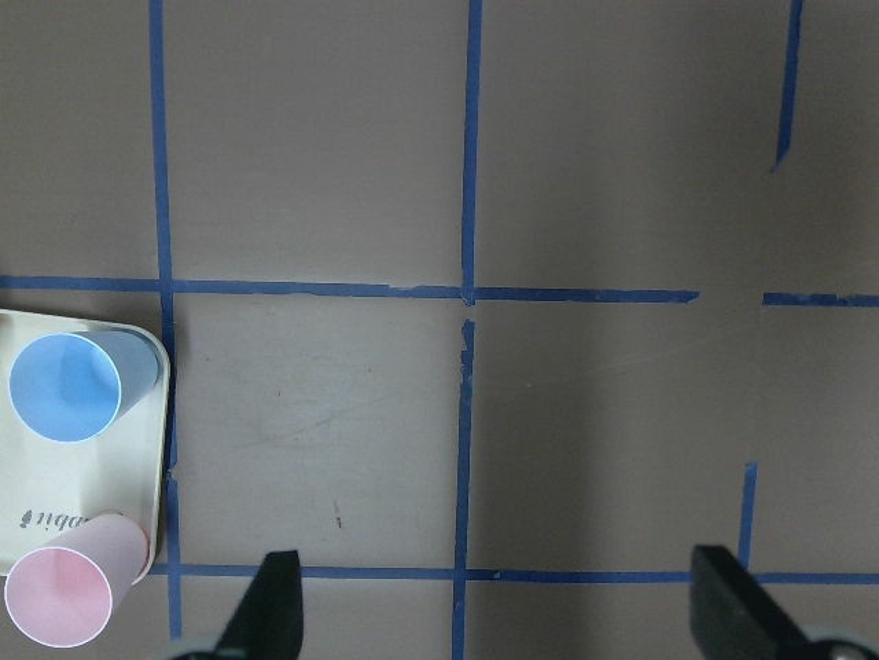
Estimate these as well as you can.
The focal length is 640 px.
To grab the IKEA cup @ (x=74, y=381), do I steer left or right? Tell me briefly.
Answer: That's left.
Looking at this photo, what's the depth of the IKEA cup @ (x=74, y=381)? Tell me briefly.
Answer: I'd estimate 48.5 cm.
